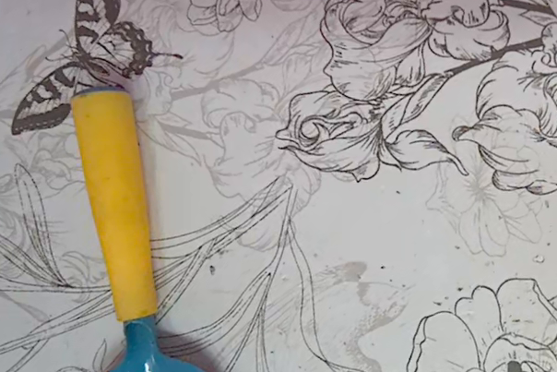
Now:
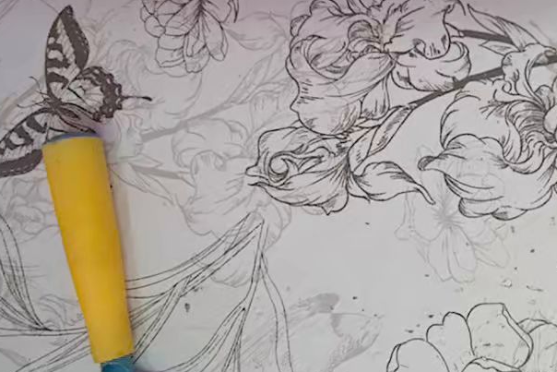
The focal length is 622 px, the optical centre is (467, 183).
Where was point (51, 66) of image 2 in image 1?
[81, 20]
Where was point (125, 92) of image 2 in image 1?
[156, 49]
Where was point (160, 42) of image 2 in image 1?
[193, 0]
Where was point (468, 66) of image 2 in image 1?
[507, 36]
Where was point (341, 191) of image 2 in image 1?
[372, 158]
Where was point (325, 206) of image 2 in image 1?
[355, 172]
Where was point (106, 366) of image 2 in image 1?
[129, 325]
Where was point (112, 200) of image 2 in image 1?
[140, 158]
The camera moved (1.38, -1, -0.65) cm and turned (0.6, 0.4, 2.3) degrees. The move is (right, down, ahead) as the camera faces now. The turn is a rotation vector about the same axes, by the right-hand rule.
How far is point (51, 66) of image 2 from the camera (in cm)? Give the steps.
In image 1: (81, 20)
Lens distortion: small, but non-square pixels can throw off triangulation
Estimated depth ≈ 32.1 cm
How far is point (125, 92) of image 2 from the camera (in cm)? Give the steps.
In image 1: (156, 49)
Lens distortion: small, but non-square pixels can throw off triangulation
Estimated depth ≈ 31.7 cm
